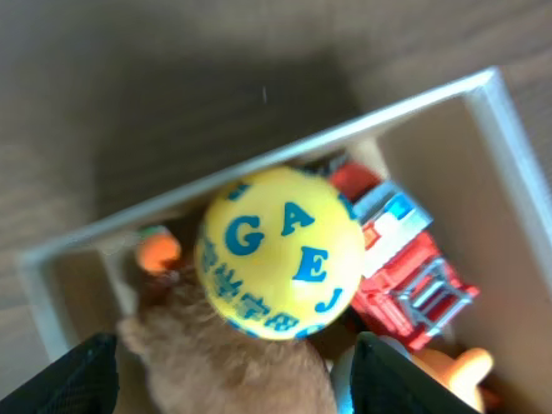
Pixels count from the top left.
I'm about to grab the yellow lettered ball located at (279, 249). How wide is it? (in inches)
About 2.5 inches across.
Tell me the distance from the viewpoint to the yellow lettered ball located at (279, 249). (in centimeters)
That's 14.7 centimeters.
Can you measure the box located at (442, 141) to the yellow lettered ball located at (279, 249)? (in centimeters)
Approximately 10.1 centimeters.
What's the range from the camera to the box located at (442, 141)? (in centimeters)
I'd estimate 18.6 centimeters.
